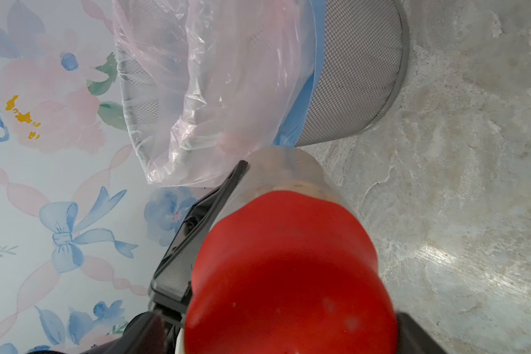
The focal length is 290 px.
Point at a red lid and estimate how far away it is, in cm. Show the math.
Position in the image: (290, 318)
Endpoints: (190, 305), (391, 305)
Size in the image = 391 - 190 = 201 px
Real size ≈ 5.7 cm
Depth = focal length * real size / size in the image = 290 * 5.7 / 201 = 8.2 cm
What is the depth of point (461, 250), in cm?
33.2
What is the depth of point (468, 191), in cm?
32.1
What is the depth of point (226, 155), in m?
0.239
